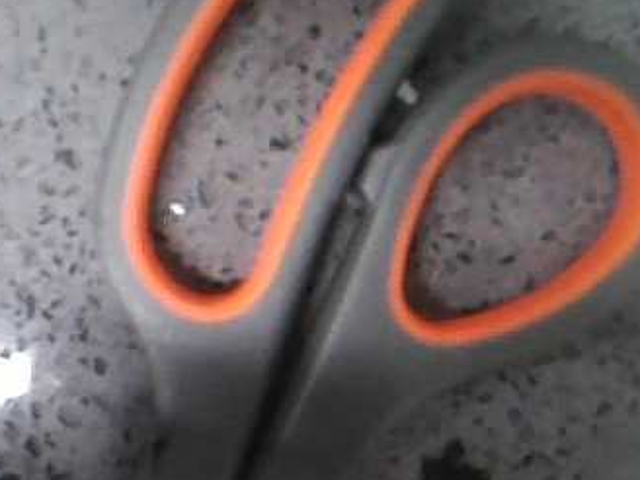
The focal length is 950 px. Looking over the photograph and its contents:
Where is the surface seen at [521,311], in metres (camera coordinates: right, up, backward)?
(0.029, -0.010, -0.139)

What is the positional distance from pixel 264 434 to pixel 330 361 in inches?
0.57

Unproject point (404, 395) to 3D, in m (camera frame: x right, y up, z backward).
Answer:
(0.012, -0.022, -0.136)

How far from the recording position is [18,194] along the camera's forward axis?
14.0cm

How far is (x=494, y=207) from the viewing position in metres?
0.147

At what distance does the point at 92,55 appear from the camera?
5.54 inches

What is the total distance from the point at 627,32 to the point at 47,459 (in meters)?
0.108

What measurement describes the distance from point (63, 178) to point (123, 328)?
2.4cm

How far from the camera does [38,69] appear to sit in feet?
0.459

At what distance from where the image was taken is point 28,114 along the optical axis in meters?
0.140

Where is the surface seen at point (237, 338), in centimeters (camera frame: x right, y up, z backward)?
(-1.2, -1.4, -13.3)

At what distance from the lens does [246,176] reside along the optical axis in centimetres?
14.3

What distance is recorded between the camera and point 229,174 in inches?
5.65

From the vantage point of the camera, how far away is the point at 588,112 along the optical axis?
0.147 m

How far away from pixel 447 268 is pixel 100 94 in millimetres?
58

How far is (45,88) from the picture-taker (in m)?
0.140

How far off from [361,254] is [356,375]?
1.7 cm

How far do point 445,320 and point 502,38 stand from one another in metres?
0.043
